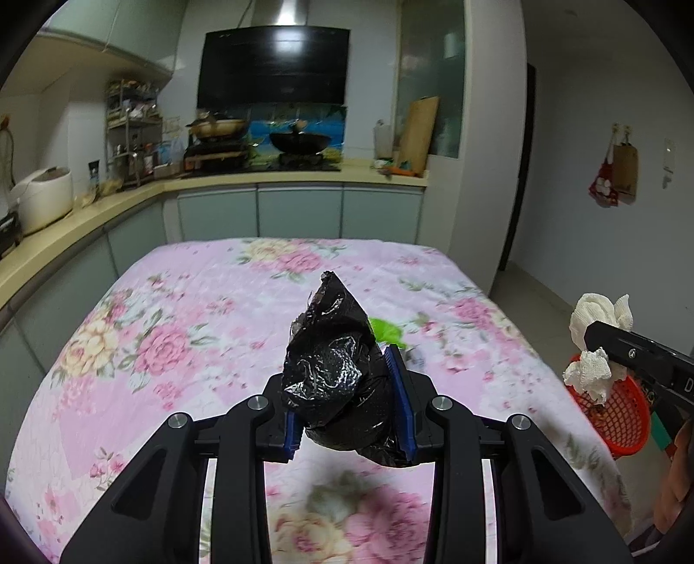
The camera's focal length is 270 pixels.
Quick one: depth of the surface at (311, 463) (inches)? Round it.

Around 7 inches

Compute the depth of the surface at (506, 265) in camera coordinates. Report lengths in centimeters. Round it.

Around 227 centimeters

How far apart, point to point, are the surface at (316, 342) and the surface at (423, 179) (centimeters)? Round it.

Around 121 centimeters

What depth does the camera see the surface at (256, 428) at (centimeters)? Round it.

Around 7 centimeters

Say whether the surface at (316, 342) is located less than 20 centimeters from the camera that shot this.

Yes

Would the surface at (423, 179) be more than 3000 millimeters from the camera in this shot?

No

